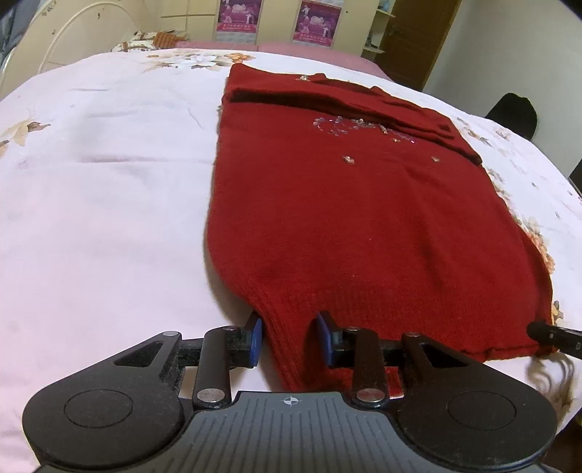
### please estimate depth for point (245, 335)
11.1 centimeters

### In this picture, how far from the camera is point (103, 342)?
12.0 centimeters

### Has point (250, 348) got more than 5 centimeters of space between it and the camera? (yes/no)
Yes

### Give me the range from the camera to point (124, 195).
18.9 centimeters

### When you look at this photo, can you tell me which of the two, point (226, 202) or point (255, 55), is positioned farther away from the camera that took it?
Point (255, 55)

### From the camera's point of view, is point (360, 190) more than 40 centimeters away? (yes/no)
No

